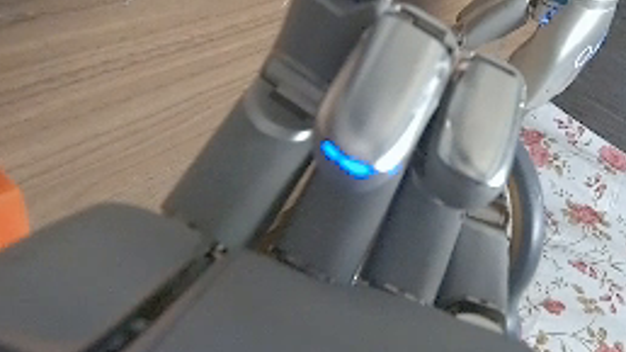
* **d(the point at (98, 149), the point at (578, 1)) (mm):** 318
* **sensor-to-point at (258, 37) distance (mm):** 347
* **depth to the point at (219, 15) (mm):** 315
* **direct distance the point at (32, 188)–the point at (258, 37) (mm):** 139
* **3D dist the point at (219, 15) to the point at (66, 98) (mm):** 86
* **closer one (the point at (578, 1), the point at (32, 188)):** point at (32, 188)
